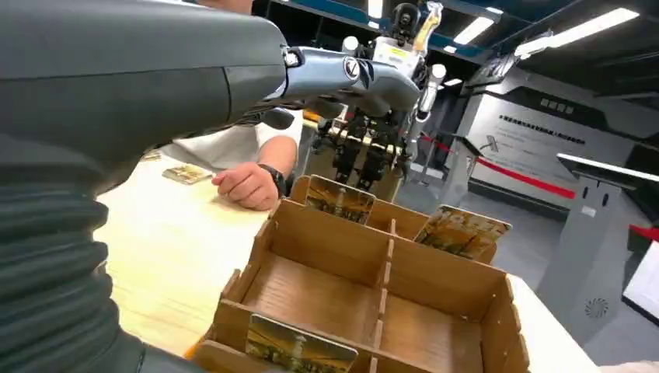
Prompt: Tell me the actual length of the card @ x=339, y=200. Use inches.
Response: 2.2 inches.

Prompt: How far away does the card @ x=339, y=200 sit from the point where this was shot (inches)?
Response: 10.9 inches.

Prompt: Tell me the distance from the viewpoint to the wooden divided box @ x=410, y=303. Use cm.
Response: 29.9 centimetres.

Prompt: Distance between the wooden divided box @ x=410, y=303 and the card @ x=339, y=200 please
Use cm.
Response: 11.4 centimetres.

